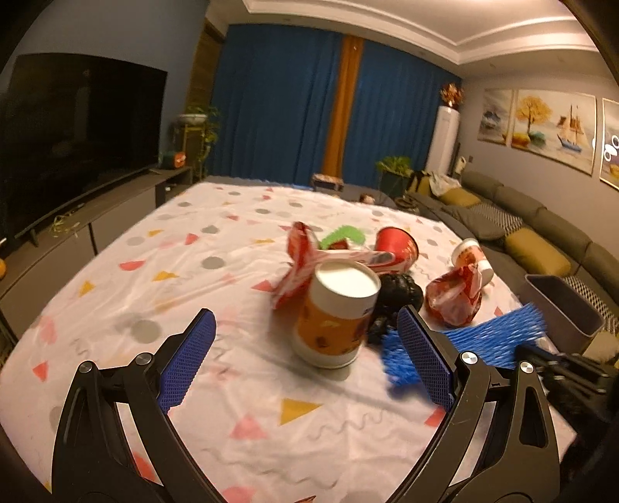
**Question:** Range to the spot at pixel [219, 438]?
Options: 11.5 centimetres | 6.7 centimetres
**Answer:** 11.5 centimetres

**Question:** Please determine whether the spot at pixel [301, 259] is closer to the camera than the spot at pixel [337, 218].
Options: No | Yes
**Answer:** Yes

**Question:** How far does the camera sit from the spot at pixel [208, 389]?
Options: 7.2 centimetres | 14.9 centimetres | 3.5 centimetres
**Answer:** 14.9 centimetres

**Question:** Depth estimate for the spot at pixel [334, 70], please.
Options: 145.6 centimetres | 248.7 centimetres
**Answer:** 248.7 centimetres

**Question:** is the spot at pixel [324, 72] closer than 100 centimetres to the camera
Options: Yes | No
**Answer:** No

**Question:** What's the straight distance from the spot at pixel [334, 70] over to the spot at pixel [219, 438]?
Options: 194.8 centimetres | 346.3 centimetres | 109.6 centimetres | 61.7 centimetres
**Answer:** 346.3 centimetres

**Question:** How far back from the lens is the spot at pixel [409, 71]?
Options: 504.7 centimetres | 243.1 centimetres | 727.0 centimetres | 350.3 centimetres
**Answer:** 243.1 centimetres

